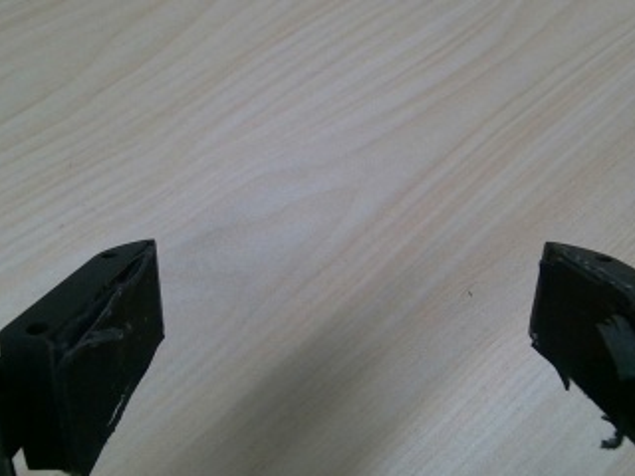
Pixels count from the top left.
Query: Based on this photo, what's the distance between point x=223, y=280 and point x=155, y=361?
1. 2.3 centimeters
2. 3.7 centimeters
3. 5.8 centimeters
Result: 2
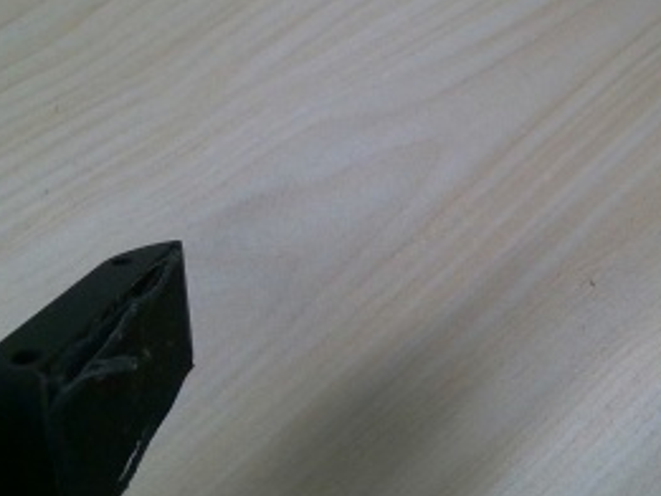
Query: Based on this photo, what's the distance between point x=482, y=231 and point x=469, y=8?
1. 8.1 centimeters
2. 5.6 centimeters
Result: 1
